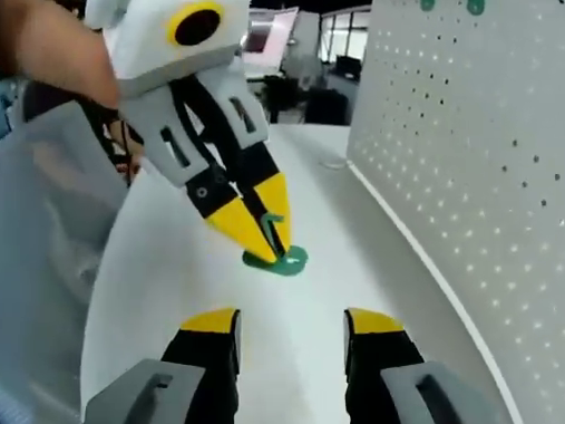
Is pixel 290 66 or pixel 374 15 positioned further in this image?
pixel 290 66

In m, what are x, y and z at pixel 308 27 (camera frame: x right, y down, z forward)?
(0.531, -4.103, 4.066)

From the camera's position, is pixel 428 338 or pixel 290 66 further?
pixel 290 66

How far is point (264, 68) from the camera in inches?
26.93

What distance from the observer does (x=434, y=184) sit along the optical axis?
0.765ft

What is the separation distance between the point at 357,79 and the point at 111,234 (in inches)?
106.45

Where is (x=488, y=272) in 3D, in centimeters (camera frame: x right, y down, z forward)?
(19.9, 6.3, 15.9)

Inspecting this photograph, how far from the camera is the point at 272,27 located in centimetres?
65.5

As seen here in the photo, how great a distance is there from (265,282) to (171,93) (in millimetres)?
183

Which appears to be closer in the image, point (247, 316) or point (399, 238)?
point (247, 316)

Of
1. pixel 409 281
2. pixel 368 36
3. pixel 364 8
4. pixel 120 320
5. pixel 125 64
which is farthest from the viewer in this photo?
pixel 364 8

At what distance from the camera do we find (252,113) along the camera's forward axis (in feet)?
0.447

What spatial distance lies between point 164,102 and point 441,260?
0.988 feet

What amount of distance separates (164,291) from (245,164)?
0.156m

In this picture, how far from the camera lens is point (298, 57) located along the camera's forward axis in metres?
3.782

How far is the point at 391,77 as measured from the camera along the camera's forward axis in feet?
0.891

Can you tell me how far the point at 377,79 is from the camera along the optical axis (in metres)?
0.306

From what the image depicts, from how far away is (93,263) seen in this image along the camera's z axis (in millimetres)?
205

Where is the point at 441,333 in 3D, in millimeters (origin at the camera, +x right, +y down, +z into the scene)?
(159, 126, 176)

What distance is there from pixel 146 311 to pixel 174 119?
171 millimetres

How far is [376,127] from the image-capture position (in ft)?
1.095

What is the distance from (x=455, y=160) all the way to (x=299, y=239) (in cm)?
19.9

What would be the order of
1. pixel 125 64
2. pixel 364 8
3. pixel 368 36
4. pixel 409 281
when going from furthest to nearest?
pixel 364 8 > pixel 368 36 > pixel 409 281 > pixel 125 64
